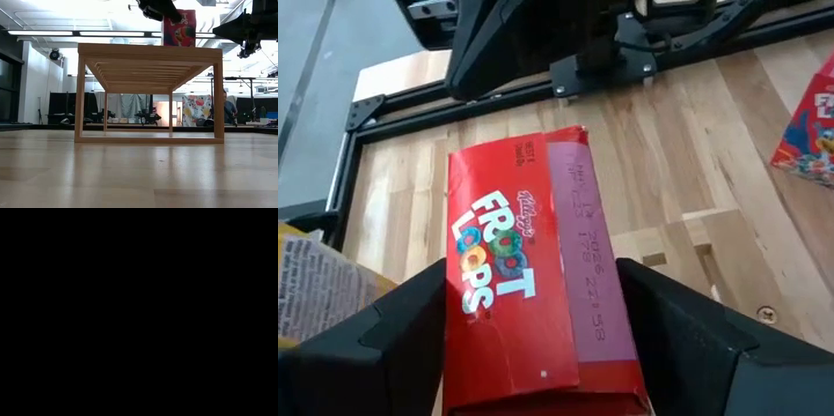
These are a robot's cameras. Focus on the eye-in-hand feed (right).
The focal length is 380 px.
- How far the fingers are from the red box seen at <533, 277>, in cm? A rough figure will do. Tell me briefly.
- Straight-line range from the fingertips to the red box seen at <533, 277>: 3 cm.
